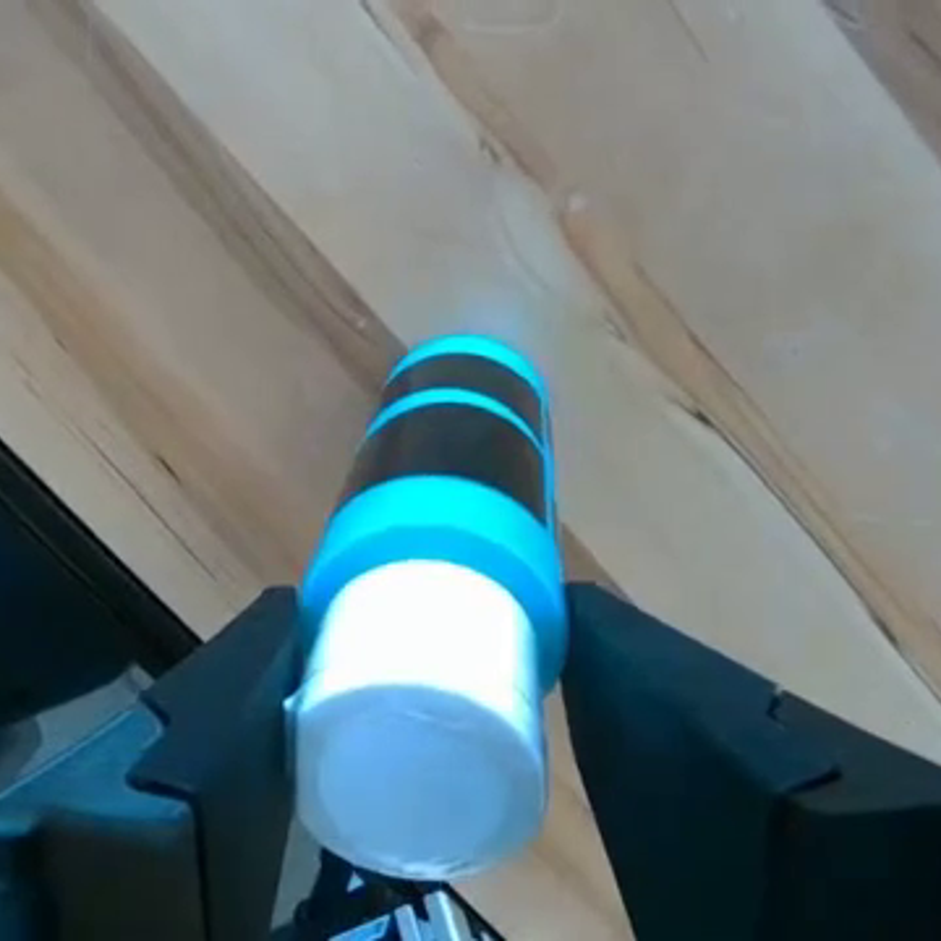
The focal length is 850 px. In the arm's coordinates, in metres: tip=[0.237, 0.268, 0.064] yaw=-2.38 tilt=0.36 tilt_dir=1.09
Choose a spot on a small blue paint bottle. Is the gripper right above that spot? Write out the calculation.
Small blue paint bottle: pixel (429, 615)
Where the gripper would land: (442, 615)
Offset right in the image: about 0.003 m
Offset up in the image: about 0.013 m
Image right, in the arm's axes = (cos(yaw), sin(yaw)) = (cos(-2.38), sin(-2.38)) = (-0.724, -0.690)
Image up, in the arm's axes = (-sin(yaw), cos(yaw)) = (0.690, -0.724)
Move = offset right * image right + offset up * image up = 0.003 * (-0.724, -0.690) + 0.013 * (0.690, -0.724) = (0.007, -0.011) m
Target = tip + move = (0.237, 0.268) + (0.007, -0.011) = (0.244, 0.257) m
Distance to move = sqrt(0.007^2 + (-0.011)^2) = 0.013 m
Lined up (within 0.02 m)? 0.013 < 0.02, so yes
